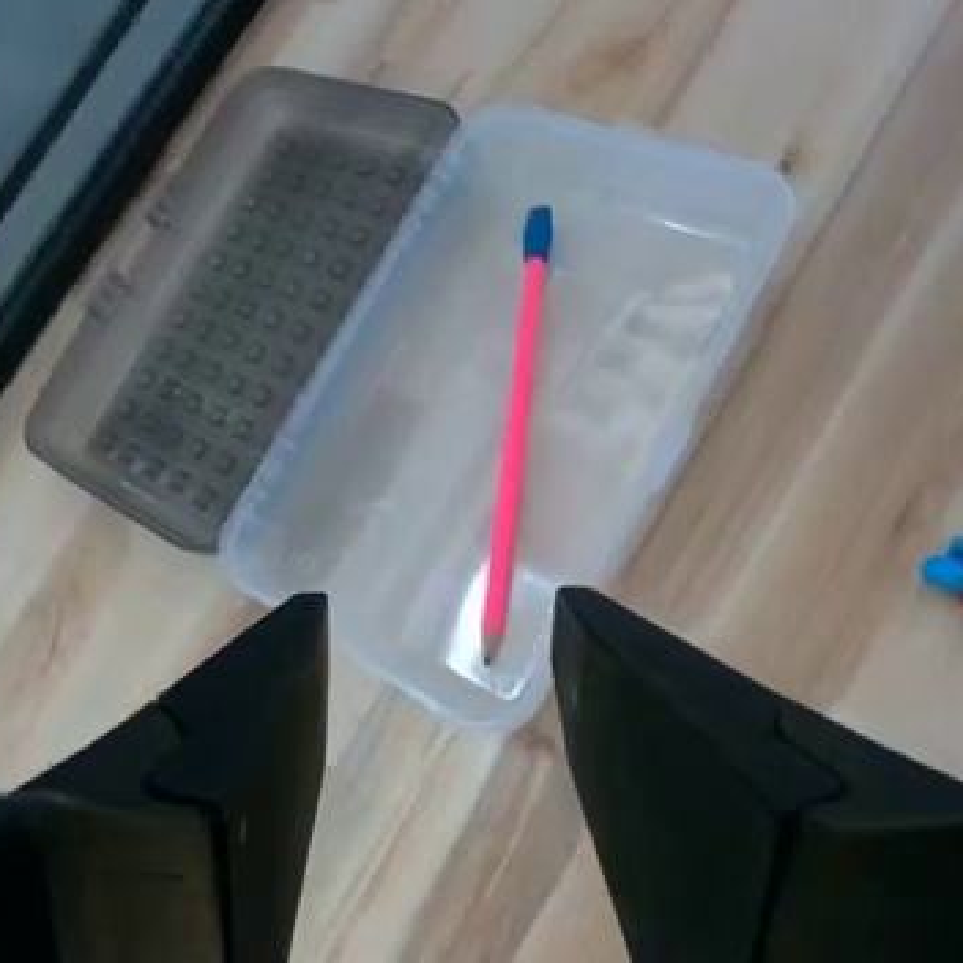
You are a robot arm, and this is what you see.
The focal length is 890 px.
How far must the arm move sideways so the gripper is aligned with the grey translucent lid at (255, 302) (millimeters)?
62 millimeters to the left
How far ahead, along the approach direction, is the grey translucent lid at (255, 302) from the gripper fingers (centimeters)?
32.1 centimeters
